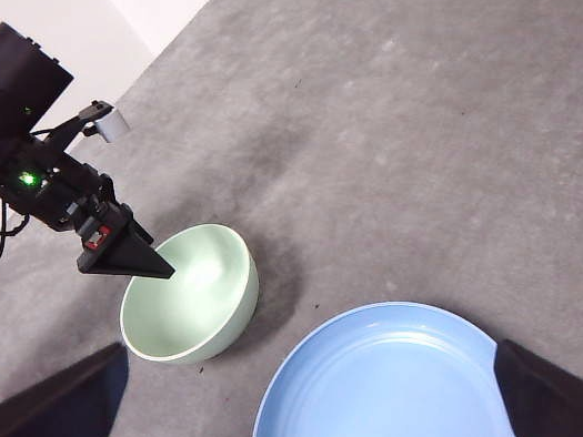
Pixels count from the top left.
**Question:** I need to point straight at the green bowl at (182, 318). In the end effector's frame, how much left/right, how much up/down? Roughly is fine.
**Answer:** left: 12 cm, then down: 18 cm

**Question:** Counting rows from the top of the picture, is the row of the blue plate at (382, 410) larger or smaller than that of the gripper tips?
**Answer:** larger

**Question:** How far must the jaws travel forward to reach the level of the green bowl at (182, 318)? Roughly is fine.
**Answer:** approx. 32 cm

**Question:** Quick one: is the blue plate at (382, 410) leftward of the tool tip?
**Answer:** no

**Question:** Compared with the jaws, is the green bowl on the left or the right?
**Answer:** left

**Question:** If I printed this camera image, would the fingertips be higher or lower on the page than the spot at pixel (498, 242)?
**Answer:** lower

